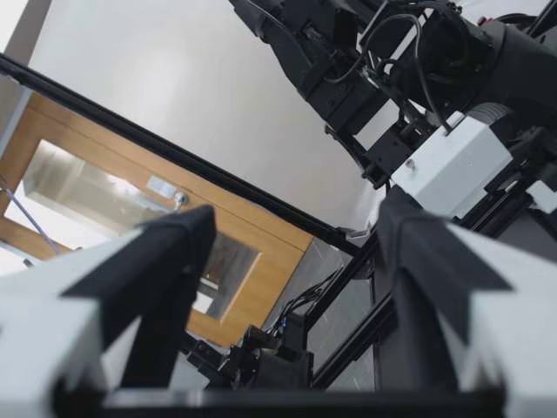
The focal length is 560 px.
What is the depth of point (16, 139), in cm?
404.8
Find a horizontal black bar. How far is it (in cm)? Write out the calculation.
Location: (366, 334)
Opposite edges: (348, 337), (363, 351)
Apparent size = √((363 - 348)² + (351 - 337)²) = 21 px
Real size ≈ 2.6 cm
Depth = focal length · real size / apparent size = 560 · 2.6 / 21 = 69.3 cm
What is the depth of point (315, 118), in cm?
83.5
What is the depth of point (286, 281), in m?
4.450
